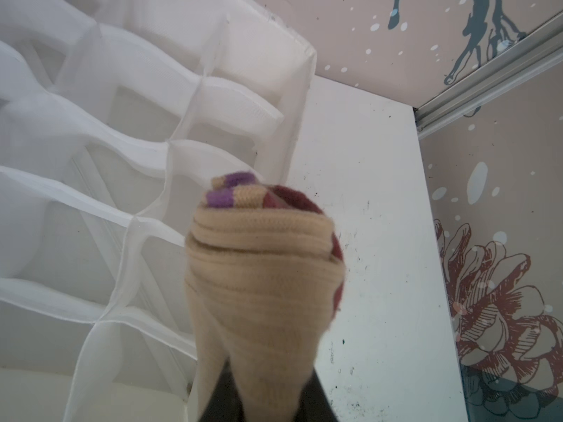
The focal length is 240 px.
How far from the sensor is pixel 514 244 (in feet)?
1.204

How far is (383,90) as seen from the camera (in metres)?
0.440

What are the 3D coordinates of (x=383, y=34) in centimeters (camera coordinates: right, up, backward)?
(14.1, 23.2, -33.9)

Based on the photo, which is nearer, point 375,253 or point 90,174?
point 90,174

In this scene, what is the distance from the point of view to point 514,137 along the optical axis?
37.7 centimetres

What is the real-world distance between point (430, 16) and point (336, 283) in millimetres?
404

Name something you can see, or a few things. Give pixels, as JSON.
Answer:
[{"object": "organiser", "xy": [292, 120]}, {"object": "rolled tan sock", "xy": [260, 278]}]

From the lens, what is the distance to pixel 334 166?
348 millimetres

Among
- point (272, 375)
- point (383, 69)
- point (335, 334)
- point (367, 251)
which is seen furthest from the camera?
point (383, 69)

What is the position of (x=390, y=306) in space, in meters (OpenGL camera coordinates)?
(0.148, -0.123, -0.337)

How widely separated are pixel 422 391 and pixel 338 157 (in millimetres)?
318

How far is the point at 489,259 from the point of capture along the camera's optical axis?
0.394 meters

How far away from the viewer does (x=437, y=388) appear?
34.1 cm

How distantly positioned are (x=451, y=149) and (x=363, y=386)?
41.1 cm

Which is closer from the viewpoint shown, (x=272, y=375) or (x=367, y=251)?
(x=272, y=375)

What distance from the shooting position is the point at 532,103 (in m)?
0.362

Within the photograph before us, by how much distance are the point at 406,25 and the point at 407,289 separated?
1.129 feet

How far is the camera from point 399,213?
383mm
